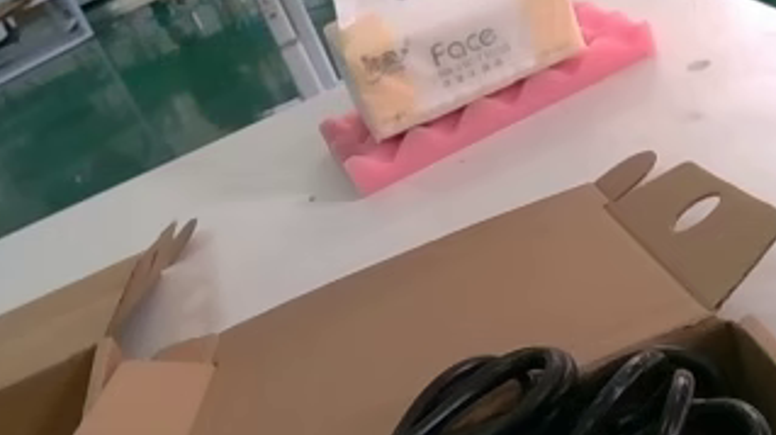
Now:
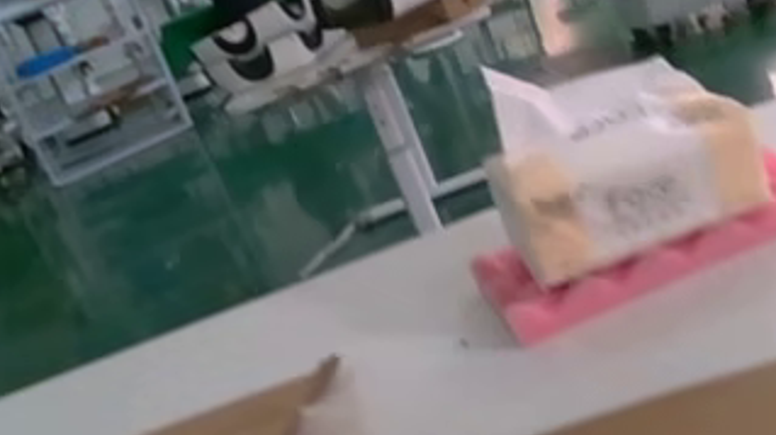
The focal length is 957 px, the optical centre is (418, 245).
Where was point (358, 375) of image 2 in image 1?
[216, 236]
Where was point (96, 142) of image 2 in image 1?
out of view
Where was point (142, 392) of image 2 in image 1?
[18, 271]
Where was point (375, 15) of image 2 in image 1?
out of view
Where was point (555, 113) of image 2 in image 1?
out of view
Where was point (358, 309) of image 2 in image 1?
[221, 180]
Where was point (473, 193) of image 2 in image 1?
hidden
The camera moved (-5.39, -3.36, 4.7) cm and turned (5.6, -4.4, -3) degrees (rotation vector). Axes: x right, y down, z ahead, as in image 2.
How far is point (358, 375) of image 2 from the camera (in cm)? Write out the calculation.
In image 1: (216, 236)
Lens distortion: small
Without the rotation = (216, 236) rotated by (-5.6, 4.4, 3) degrees = (289, 321)
Parallax in x = 289 − 358 = -69 px
Pixels from centre = 289 − 418 = -129 px
Depth = (focal length × move right − pixels from centre × move ahead) / parallax = (957 × (-5.39) − (-129) × 4.7) / (-69) = (-5158.23 − (-606.3)) / (-69) = -4551.93 / (-69) = 66.0 cm
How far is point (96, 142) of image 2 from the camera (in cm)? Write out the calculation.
In image 1: out of view, so can't triangulate
Estimated depth ≈ 606.6 cm
